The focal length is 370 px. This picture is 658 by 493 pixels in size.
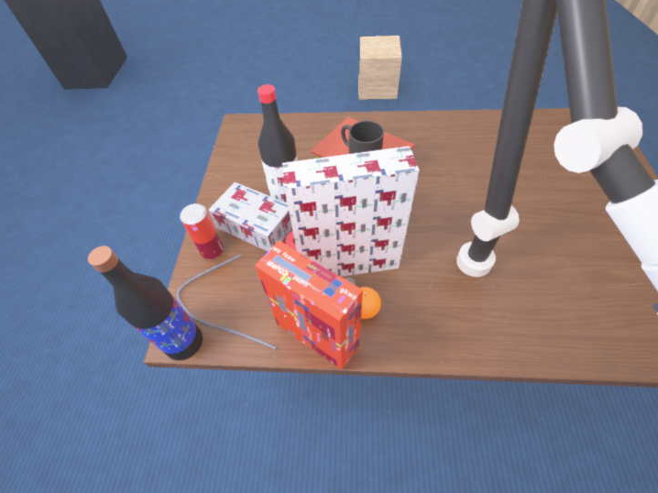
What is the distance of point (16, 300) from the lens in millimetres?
1692

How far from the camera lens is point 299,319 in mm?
619

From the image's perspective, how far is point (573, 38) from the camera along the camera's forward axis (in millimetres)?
400

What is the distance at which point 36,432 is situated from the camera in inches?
53.31

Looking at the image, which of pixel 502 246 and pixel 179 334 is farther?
pixel 502 246

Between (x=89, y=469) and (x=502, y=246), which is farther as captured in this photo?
(x=89, y=469)

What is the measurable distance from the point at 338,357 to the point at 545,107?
93.60 inches

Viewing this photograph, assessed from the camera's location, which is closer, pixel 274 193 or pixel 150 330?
pixel 150 330

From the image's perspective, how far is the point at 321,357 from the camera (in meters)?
0.70

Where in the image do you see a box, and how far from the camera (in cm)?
[312,302], 52.4 cm

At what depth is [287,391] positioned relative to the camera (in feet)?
4.62

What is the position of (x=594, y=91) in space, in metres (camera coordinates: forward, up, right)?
(0.397, 0.159, 0.273)

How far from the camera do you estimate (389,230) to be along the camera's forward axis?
689 millimetres

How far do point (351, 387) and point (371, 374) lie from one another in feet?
2.54

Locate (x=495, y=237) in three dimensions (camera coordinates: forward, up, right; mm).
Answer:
(697, 15, 305)

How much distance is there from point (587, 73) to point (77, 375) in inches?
71.41

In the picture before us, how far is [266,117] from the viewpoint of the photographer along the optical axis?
0.71 m

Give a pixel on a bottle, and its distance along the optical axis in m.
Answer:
(274, 144), 0.745 m

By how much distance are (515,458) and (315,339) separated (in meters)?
1.05
